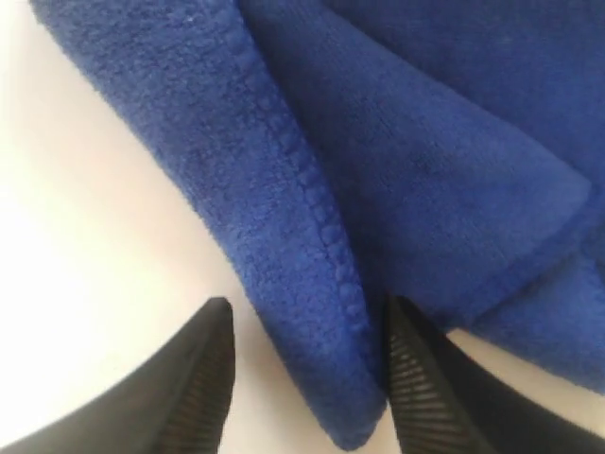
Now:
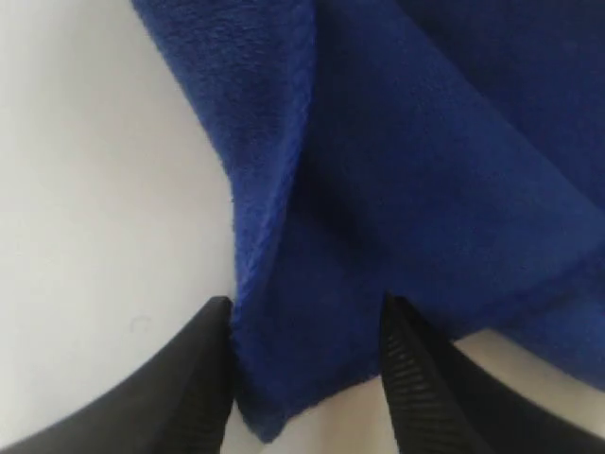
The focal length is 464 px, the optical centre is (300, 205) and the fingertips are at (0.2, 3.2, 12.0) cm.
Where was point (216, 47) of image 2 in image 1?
[143, 73]
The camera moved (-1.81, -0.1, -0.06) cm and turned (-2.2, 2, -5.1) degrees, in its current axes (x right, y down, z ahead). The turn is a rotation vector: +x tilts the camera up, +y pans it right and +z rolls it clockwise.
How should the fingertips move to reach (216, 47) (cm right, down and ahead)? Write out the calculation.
Same point in image 1: (143, 73)
Lens distortion: small
With the camera's turn undone = (143, 73) rotated by (2.2, -2, 5.1) degrees = (136, 37)
Shift in x = 136 - 216 = -80 px
Pixels from centre = 136 - 300 = -164 px
Depth = (focal length * move right - pixels from centre * move ahead) / shift = (464 * (-1.81) - (-164) * (-0.06)) / (-80) = (-839.84 - 9.84) / (-80) = -849.68 / (-80) = 10.6 cm
Right of the camera = (x - centre x) * depth / focal length = (216 - 300) * 10.6 / 464 = -1.9 cm
Down from the camera = (y - centre y) * depth / focal length = (47 - 205) * 10.6 / 464 = -3.6 cm
From the fingertips = (right, down, depth) - fingertips = (-1.9, -3.6, 10.6) - (0.2, 3.2, 12.0) = (-2.1, -6.8, -1.4) cm
Between the fingers? no
